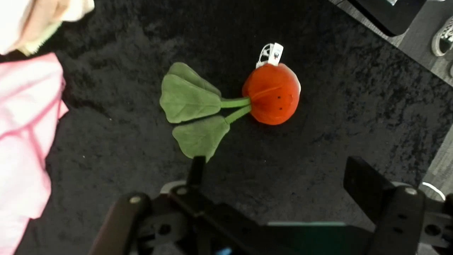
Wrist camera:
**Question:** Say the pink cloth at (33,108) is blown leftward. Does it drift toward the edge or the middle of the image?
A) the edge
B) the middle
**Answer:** A)

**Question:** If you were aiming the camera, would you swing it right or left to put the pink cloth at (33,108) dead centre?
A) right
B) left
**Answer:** B)

